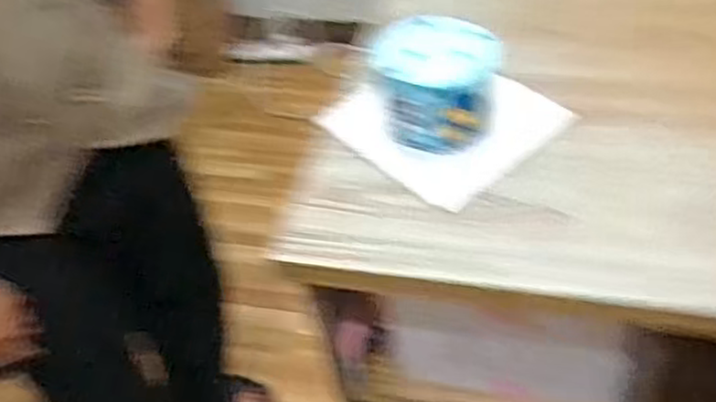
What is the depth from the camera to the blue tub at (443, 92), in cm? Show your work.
Edges: (432, 15), (432, 152)
Real size across the view ≈ 16.6 cm
Size in the image = 152 − 15 = 137 px
Focal length ≈ 720 px
Depth = focal length × real size ÷ size in the image = 720 × 16.6 ÷ 137 = 87.2 cm
